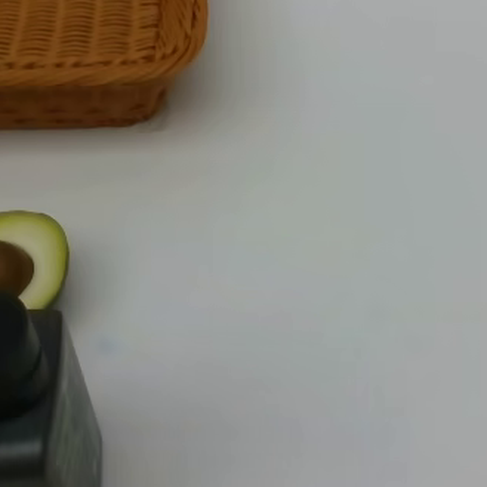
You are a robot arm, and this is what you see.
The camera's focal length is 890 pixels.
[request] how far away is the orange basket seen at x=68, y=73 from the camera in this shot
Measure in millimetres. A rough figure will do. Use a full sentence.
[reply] The estimated depth of the orange basket from the camera is 482 mm.
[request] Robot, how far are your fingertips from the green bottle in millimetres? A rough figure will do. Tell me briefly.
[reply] Distance from the fingertips to the green bottle: 206 mm.
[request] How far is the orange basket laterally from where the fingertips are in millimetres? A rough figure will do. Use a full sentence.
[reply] Measured sideways from the fingers, the position of the orange basket is 98 mm to the left.
